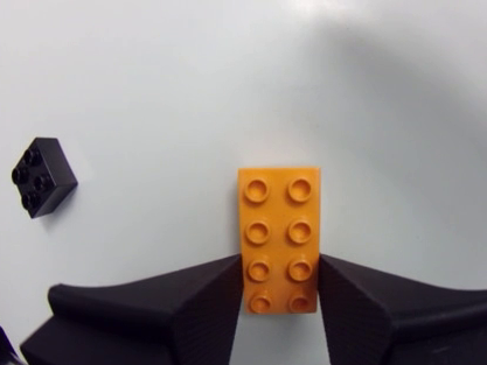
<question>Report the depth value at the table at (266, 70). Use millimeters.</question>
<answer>Around 113 millimeters</answer>
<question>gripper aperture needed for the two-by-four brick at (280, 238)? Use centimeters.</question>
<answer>Around 3.2 centimeters</answer>
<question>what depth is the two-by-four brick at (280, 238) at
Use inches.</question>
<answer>Around 4.0 inches</answer>
